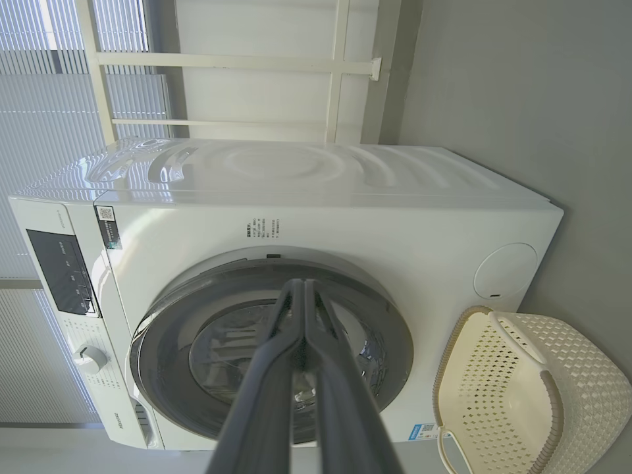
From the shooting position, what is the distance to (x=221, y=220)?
1.330ft

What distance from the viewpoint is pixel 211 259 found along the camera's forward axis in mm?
418

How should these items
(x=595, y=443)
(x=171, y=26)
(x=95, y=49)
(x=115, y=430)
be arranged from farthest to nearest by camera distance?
(x=171, y=26) > (x=95, y=49) > (x=115, y=430) > (x=595, y=443)

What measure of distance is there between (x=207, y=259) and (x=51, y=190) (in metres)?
0.218

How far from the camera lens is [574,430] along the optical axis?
14.20 inches

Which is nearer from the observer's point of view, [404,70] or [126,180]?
[126,180]

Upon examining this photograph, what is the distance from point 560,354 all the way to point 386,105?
894 mm

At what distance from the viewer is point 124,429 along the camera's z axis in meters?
0.555

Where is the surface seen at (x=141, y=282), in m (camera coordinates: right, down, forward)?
(-0.240, 0.062, 0.432)

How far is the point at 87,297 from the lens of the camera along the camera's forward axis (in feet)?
1.433

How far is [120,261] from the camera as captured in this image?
41.6 cm

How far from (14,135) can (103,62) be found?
15.44 inches

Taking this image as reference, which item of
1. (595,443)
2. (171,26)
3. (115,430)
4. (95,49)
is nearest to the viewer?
(595,443)

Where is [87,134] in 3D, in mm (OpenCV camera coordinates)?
(-687, -308, 924)

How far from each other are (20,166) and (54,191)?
0.812 metres

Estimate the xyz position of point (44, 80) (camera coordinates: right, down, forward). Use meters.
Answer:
(-0.774, -0.448, 0.856)

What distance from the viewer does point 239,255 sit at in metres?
0.414

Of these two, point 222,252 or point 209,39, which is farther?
point 209,39

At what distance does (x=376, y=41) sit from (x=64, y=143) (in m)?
1.025

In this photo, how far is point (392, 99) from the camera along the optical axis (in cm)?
106.2

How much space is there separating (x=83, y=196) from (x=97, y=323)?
0.643 feet

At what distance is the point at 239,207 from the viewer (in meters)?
0.404

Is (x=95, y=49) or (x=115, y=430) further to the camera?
(x=95, y=49)
